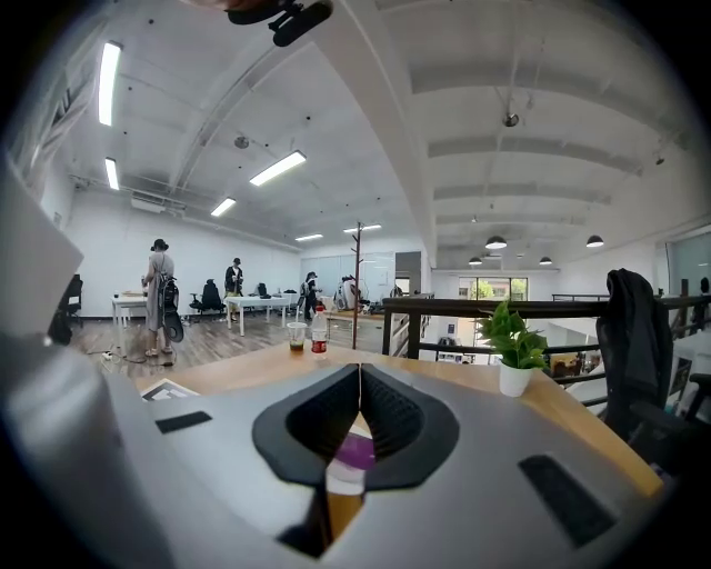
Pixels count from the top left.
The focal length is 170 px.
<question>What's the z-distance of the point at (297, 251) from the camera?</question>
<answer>I'd say 652 centimetres.</answer>
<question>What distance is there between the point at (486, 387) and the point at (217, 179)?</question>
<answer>Looks like 518 centimetres.</answer>
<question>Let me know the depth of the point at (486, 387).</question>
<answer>Somewhere near 39 centimetres.</answer>
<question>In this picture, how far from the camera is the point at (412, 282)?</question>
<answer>I'd say 503 centimetres.</answer>
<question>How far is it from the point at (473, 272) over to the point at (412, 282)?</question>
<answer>Roughly 256 centimetres.</answer>
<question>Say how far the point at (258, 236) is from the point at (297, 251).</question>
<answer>Around 174 centimetres.</answer>
